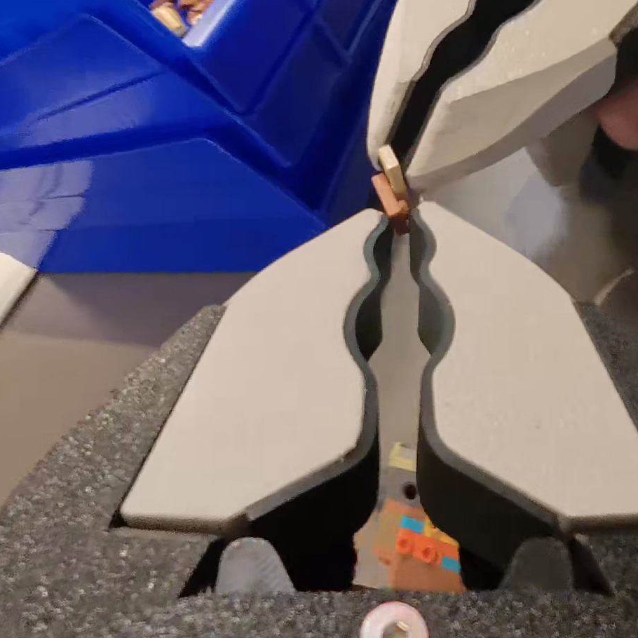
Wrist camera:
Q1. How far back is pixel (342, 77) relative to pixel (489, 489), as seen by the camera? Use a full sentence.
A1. Seen from the camera, pixel (342, 77) lies further off than pixel (489, 489) by about 16.7 centimetres.

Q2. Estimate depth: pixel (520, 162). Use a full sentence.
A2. Along the camera's viewing axis, pixel (520, 162) is 25.4 centimetres out.

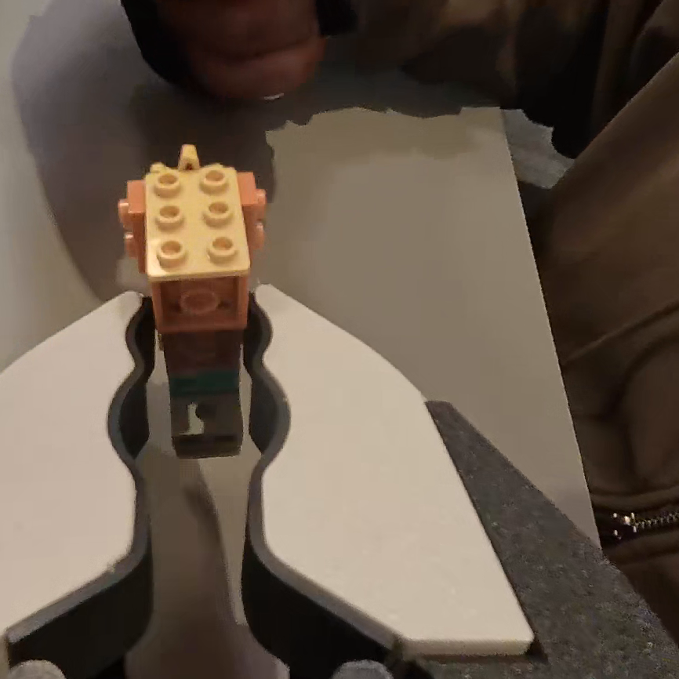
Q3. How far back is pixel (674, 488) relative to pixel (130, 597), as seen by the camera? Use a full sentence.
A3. Seen from the camera, pixel (674, 488) lies further off than pixel (130, 597) by about 19.6 centimetres.

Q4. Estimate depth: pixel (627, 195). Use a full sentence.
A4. Along the camera's viewing axis, pixel (627, 195) is 32.2 centimetres out.

